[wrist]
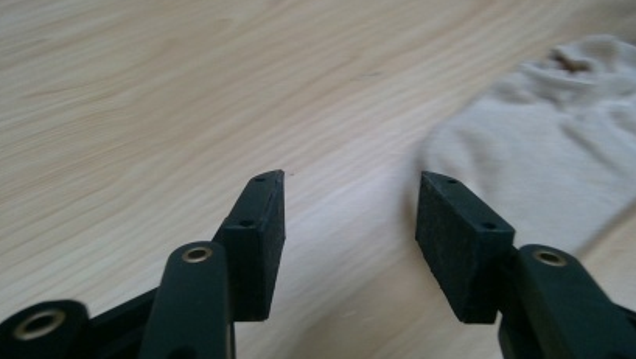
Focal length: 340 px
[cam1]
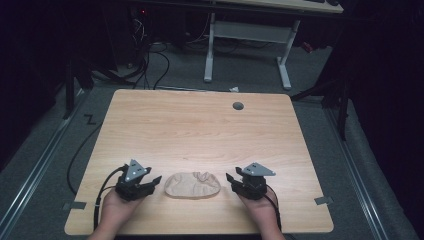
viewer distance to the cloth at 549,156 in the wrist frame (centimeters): 17.6
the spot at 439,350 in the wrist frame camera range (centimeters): 12.9
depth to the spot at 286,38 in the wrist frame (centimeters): 23.8
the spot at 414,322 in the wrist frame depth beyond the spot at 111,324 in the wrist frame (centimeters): 7.4
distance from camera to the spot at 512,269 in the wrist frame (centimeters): 6.9
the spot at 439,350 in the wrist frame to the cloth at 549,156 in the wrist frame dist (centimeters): 11.8
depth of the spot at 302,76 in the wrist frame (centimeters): 21.5
